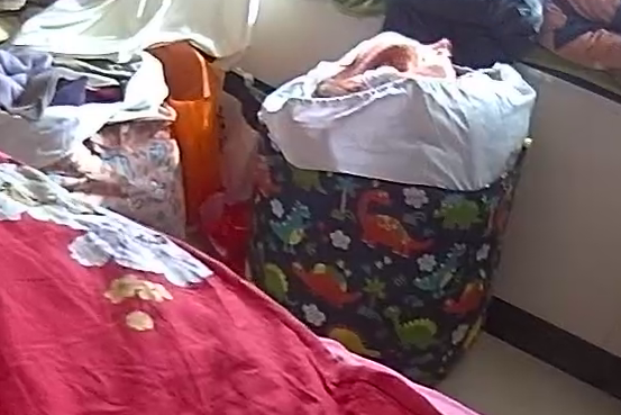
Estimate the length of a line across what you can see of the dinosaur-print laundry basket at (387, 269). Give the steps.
Real span ≈ 50.4 cm
Edge pixels: (250, 243), (495, 266)
Apparent span = sqrt((495 - 250)^2 + (266 - 243)^2) = 246 px
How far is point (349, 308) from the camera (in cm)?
133.8
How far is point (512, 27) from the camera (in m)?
1.420
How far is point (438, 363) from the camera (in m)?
1.404
